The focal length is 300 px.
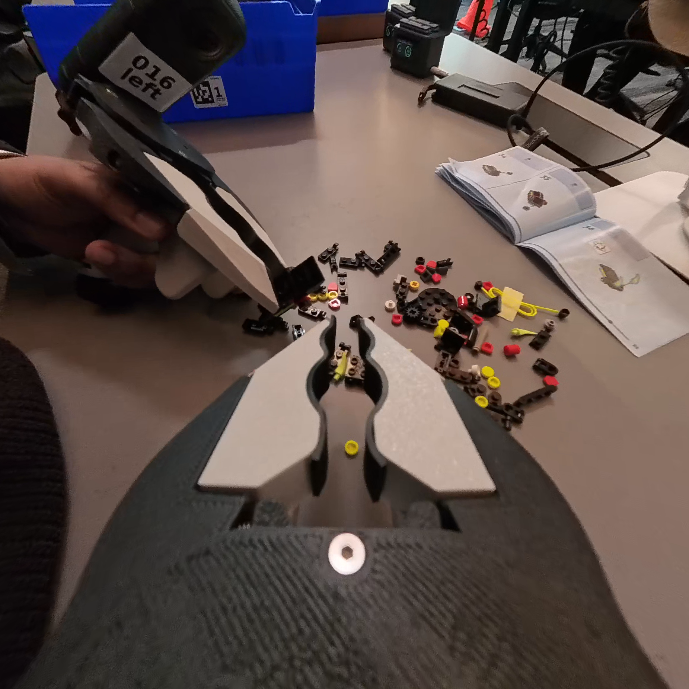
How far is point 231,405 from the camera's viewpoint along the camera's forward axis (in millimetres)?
84

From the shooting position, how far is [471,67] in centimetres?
52.9

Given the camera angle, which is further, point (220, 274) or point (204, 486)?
point (220, 274)

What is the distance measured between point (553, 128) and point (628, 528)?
1.598 feet

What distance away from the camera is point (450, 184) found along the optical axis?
0.330m

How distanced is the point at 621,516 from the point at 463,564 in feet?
0.594

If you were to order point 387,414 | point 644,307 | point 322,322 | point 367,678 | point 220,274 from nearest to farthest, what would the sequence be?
point 367,678 → point 387,414 → point 322,322 → point 220,274 → point 644,307

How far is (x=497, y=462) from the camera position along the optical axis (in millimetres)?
69

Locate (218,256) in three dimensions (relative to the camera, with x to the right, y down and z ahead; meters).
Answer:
(-0.066, -0.046, 0.158)

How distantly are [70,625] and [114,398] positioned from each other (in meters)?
0.178

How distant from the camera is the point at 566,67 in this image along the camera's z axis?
5.568 feet

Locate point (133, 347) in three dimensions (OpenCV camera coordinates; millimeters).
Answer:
(-147, 2, 211)

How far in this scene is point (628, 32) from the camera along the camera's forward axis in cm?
114.3

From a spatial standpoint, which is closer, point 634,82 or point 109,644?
point 109,644

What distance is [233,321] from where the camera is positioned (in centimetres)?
22.5

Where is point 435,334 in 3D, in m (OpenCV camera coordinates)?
(0.067, -0.008, 0.220)

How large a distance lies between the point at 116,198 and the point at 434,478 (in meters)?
0.204

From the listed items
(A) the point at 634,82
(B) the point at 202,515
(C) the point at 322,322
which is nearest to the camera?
(B) the point at 202,515

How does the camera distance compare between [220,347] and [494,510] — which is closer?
[494,510]

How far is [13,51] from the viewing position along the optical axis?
0.617 meters

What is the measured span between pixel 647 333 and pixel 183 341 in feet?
1.134

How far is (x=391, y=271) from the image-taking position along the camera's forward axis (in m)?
0.257

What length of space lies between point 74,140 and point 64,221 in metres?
0.273
